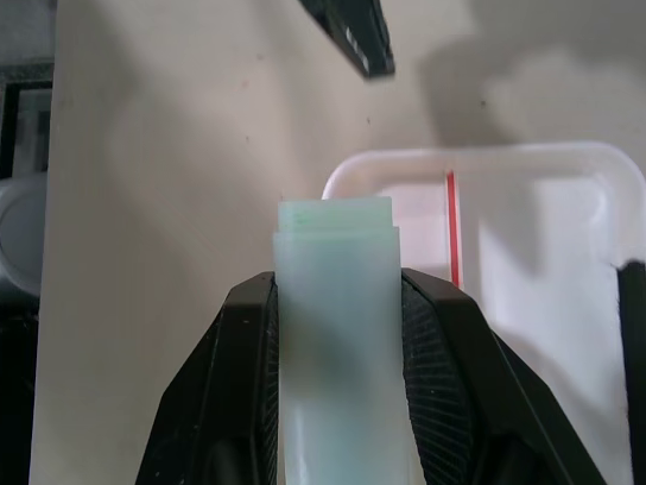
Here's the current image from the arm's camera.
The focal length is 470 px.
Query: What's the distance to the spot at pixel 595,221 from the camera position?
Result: Roughly 0.154 metres from the viewpoint.
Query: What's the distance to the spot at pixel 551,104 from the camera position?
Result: Roughly 0.161 metres from the viewpoint.
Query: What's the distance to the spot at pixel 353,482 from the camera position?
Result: Roughly 0.093 metres from the viewpoint.
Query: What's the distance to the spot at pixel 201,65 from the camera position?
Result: Roughly 0.186 metres from the viewpoint.
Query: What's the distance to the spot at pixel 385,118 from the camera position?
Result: Roughly 0.173 metres from the viewpoint.
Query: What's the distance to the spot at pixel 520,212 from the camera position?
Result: Roughly 0.159 metres from the viewpoint.
